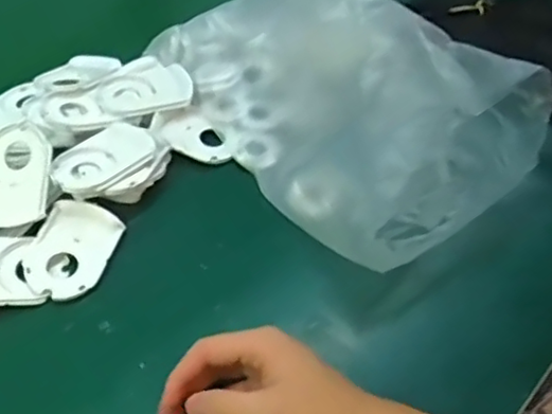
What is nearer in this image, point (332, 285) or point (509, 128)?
point (332, 285)

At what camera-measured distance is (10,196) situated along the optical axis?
532mm

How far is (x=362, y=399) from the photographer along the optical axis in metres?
0.396

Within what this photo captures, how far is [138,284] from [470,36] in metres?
0.423

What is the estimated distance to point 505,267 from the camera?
0.517 m

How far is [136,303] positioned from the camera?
0.507 metres

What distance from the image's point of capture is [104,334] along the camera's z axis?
0.491 meters

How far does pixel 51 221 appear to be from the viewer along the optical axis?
531 mm

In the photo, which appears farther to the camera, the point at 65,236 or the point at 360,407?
the point at 65,236

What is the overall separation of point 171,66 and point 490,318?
37.5 centimetres

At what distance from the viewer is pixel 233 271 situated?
520mm

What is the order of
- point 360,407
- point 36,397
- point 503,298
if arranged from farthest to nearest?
point 503,298, point 36,397, point 360,407

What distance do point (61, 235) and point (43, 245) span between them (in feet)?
0.049

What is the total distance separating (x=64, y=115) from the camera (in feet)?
1.942

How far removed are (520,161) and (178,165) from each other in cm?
30.0

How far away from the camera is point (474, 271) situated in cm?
51.3

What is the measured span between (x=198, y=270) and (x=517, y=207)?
0.276 meters

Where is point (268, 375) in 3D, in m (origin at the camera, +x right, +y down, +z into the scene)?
(-0.004, 0.102, 0.395)

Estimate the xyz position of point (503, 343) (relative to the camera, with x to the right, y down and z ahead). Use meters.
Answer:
(0.169, 0.102, 0.479)

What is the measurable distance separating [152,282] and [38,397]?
115 mm

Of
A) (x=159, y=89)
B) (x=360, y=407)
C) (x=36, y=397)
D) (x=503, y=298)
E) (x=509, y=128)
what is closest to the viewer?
(x=360, y=407)

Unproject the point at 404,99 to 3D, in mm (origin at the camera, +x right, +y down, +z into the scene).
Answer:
(99, -84, 502)

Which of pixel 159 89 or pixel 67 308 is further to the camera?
pixel 159 89
